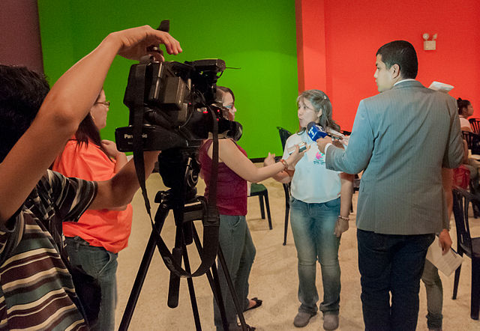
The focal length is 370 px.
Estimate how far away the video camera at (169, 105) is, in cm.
84.2
